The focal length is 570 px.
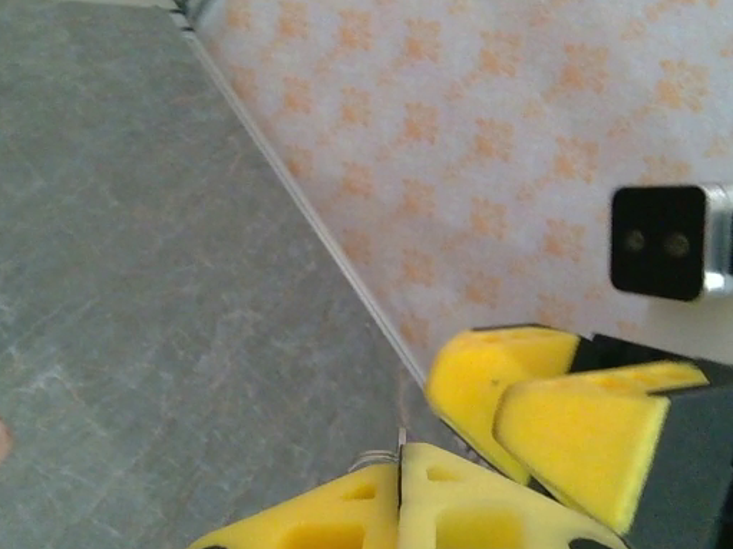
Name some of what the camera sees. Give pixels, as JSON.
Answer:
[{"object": "key", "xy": [402, 439]}]

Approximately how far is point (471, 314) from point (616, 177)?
24.9 cm

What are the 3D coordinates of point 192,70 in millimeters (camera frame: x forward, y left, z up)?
(704, 215, 253)

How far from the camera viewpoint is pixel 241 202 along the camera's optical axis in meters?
0.65

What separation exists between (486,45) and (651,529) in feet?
1.90

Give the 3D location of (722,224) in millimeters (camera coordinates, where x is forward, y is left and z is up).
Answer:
(163, -106, 15)

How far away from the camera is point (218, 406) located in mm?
507

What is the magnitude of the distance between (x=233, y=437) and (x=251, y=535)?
0.46 metres

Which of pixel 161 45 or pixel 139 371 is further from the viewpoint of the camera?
pixel 161 45

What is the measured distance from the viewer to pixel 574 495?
0.13m

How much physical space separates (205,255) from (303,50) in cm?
32.8

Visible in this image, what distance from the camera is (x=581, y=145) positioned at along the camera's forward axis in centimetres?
59.4

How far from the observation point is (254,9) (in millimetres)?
759

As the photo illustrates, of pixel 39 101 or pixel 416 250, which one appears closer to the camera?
pixel 39 101

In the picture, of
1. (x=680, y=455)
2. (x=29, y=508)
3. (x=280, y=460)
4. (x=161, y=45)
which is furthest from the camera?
(x=161, y=45)

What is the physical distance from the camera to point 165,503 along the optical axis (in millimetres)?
439

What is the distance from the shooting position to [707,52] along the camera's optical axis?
507mm

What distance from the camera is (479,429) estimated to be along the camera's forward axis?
0.18 m
